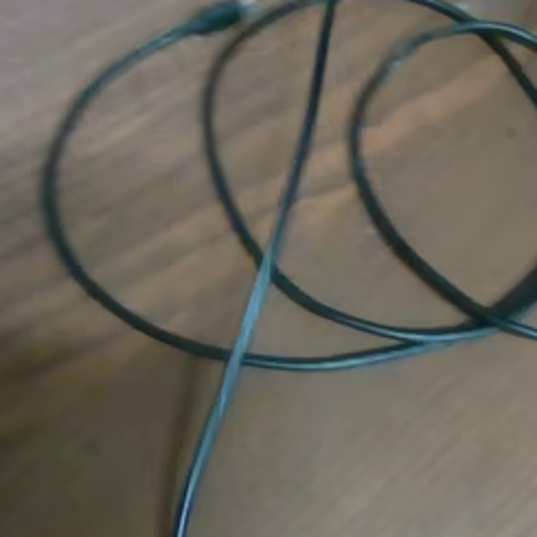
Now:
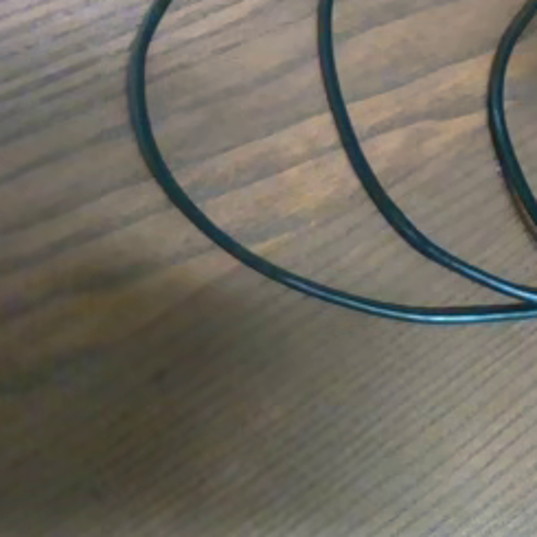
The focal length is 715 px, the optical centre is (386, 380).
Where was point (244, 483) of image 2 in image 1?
[174, 528]
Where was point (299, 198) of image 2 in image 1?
[199, 279]
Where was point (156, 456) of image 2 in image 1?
[94, 515]
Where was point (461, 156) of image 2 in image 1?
[339, 225]
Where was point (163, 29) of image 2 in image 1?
[68, 150]
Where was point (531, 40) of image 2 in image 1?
[387, 120]
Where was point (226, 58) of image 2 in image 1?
[125, 167]
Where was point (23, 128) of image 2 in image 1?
out of view
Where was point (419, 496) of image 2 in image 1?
[330, 520]
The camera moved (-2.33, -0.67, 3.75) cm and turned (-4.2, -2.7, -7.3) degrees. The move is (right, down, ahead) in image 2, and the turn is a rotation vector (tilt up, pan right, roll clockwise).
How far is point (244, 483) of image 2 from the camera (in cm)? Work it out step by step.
Match in image 1: (174, 528)
Lens distortion: small
Without the rotation = (174, 528) rotated by (4.2, 2.7, 7.3) degrees = (199, 447)
Disparity in x = 199 - 244 = -45 px
Pixels from centre = 199 - 386 = -187 px
Depth = (focal length × move right - pixels from centre × move ahead) / disparity = (715 × (-2.33) - (-187) × 3.75) / (-45) = (-1665.95 - (-701.25)) / (-45) = -964.7 / (-45) = 21.4 cm
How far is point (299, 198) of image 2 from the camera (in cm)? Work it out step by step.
Match in image 1: (199, 279)
Lens distortion: small
Without the rotation = (199, 279) rotated by (4.2, 2.7, 7.3) degrees = (250, 205)
Disparity in x = 250 - 299 = -49 px
Pixels from centre = 250 - 386 = -136 px
Depth = (focal length × move right - pixels from centre × move ahead) / disparity = (715 × (-2.33) - (-136) × 3.75) / (-49) = (-1665.95 - (-510)) / (-49) = -1155.95 / (-49) = 23.6 cm
